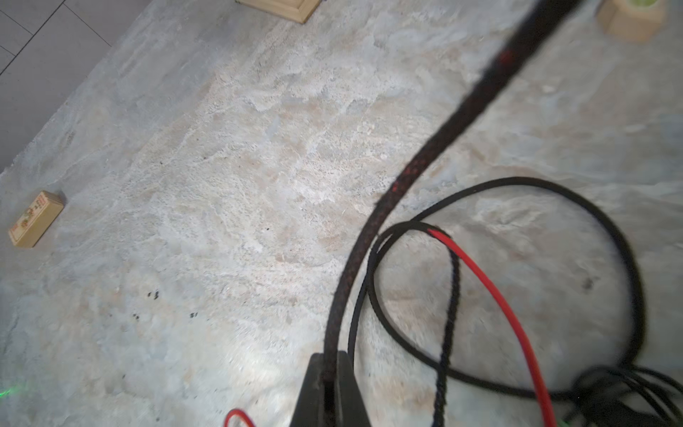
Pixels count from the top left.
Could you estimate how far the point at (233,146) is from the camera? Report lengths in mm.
242 millimetres
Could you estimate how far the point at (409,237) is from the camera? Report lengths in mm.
173 millimetres
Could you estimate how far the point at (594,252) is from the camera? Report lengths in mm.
142 millimetres
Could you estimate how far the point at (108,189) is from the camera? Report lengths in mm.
277 millimetres
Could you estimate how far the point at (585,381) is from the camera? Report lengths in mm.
124 millimetres
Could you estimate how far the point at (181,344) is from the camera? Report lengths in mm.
201 millimetres
